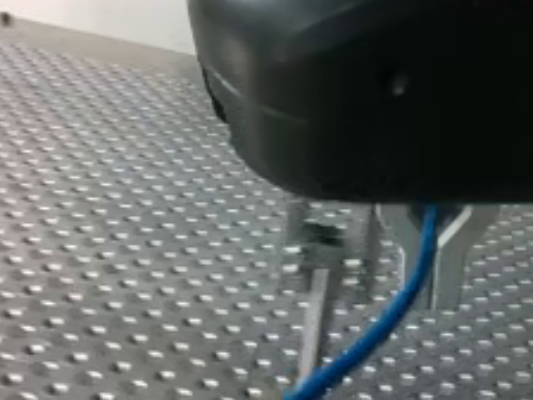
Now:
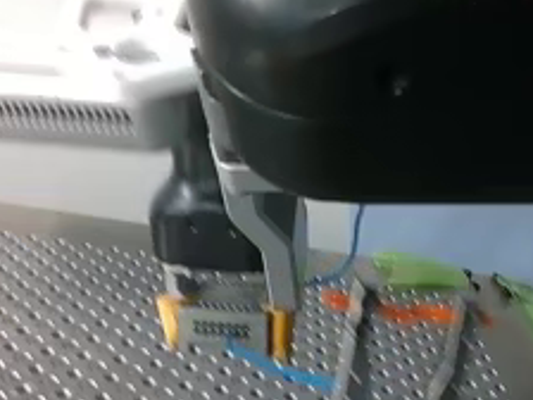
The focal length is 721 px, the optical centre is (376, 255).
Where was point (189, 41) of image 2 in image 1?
out of view
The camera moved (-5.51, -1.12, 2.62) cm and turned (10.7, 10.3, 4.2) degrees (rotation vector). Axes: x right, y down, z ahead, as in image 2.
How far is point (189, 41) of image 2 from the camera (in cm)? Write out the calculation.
Match in image 1: out of view, so can't triangulate
Estimated depth ≈ 23.2 cm
